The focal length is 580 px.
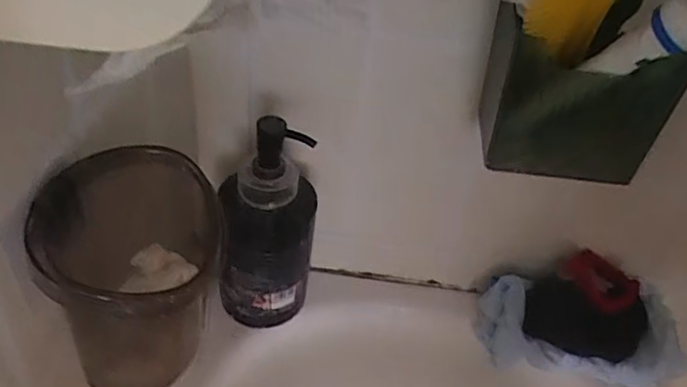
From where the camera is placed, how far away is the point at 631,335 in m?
0.48

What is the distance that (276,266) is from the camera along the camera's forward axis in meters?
0.46

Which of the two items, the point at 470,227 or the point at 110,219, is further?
the point at 470,227

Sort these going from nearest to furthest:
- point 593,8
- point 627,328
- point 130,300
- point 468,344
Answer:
point 130,300 < point 593,8 < point 627,328 < point 468,344

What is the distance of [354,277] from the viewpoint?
0.57 meters

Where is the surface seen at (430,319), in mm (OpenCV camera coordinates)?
(80, 117, 536)

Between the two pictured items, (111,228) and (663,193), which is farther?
(663,193)

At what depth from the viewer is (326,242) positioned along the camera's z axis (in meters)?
0.56

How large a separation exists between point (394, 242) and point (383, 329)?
8.1 cm

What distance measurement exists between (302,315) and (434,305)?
12.5cm

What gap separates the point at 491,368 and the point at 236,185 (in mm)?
278

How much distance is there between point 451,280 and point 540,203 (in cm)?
12.2

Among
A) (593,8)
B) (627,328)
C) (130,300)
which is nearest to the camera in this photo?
(130,300)

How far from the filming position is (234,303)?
496 millimetres

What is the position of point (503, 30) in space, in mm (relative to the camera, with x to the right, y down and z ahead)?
(94, -96, 338)

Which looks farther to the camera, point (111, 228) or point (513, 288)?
point (513, 288)

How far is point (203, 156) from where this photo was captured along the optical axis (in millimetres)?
515

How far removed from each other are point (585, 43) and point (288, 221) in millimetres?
237

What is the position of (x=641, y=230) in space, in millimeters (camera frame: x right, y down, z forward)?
(262, 33, 509)

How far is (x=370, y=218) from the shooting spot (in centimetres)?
53.6

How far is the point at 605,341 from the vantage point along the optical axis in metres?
0.48

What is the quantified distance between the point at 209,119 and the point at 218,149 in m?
0.03

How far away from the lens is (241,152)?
1.696 ft
